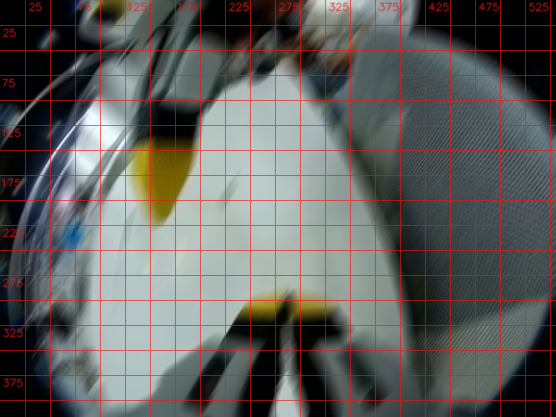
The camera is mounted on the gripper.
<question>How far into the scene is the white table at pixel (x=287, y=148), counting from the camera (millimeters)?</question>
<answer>273 mm</answer>
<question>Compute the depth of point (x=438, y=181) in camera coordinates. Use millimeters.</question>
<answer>114 mm</answer>
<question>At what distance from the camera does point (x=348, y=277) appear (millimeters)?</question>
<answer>161 mm</answer>
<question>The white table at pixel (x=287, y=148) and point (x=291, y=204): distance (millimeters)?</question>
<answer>102 mm</answer>
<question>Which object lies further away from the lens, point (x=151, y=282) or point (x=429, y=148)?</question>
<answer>point (x=151, y=282)</answer>
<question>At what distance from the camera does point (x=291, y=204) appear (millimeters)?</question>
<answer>223 mm</answer>
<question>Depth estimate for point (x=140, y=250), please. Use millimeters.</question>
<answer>320 mm</answer>
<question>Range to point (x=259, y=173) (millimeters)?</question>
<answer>270 mm</answer>
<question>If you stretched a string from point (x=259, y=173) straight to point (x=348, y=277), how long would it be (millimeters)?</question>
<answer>188 mm</answer>
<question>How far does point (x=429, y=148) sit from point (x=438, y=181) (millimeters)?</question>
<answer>29 mm</answer>
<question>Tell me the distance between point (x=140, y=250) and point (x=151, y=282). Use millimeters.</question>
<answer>109 mm</answer>
